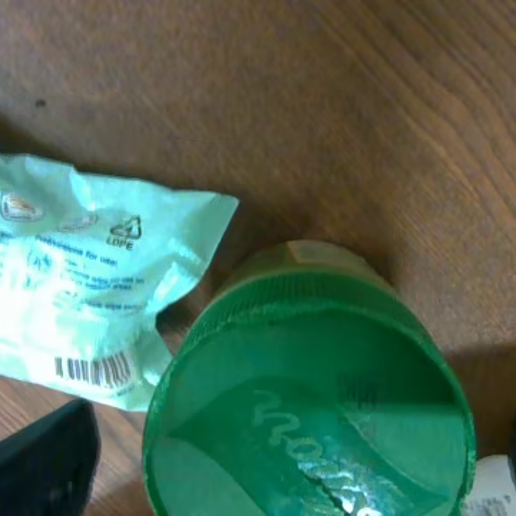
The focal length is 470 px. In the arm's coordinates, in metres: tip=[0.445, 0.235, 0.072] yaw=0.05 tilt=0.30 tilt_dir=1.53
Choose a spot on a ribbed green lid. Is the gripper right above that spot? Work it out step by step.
Ribbed green lid: at (311, 422)
Spot straight below the gripper: (295, 427)
Gap right in the picture ≈ 0.003 m
Gap up in the picture ≈ 0.004 m
Picture right, in the arm's axes = (cos(yaw), sin(yaw)) = (cos(0.05), sin(0.05)) = (0.999, 0.050)
Picture up, in the arm's axes = (-sin(yaw), cos(yaw)) = (-0.050, 0.999)
Move = gap right × picture right + gap up × picture up = 0.003 × (0.999, 0.050) + 0.004 × (-0.050, 0.999) = (0.003, 0.004) m
Target = tip + move = (0.445, 0.235) + (0.003, 0.004) = (0.448, 0.239) m
Distance to move = √(0.003² + 0.004²) = 0.005 m
Lined up (within 0.02 m)? 0.005 < 0.02, so yes
